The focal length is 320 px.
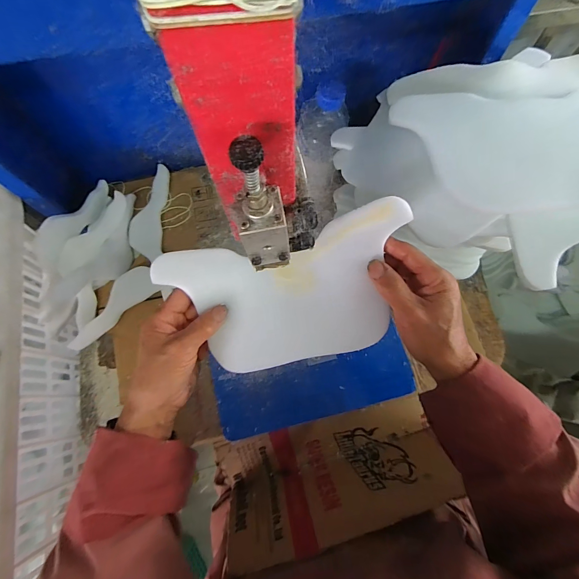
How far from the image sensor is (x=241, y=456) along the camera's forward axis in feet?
1.618

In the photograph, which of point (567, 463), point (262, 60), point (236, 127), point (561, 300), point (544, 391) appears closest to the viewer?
point (262, 60)

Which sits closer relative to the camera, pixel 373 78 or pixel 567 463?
pixel 567 463

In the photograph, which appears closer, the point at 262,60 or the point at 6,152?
the point at 262,60

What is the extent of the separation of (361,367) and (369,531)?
0.669 ft

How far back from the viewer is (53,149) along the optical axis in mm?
488

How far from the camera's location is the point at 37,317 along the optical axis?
500 millimetres

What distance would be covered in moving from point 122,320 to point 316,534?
1.386ft

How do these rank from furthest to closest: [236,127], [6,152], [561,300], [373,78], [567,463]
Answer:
[561,300] → [373,78] → [6,152] → [567,463] → [236,127]

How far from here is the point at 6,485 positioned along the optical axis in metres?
0.351

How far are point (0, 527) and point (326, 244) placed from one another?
1.474ft

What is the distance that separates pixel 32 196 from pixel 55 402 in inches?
12.31

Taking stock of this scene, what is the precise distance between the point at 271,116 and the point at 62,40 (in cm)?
26.0

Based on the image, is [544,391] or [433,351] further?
[544,391]

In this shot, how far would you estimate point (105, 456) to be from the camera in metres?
0.284

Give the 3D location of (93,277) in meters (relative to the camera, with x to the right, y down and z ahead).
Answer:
(-0.321, -0.021, 0.524)

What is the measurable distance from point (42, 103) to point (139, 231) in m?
0.219

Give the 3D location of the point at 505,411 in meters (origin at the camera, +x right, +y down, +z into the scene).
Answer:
(0.190, 0.108, 0.282)

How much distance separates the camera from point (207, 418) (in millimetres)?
487

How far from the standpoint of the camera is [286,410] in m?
0.496

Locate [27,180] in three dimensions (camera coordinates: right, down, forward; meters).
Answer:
(-0.366, -0.153, 0.445)

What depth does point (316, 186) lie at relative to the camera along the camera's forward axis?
583 millimetres

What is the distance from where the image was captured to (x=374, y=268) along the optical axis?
1.022 ft
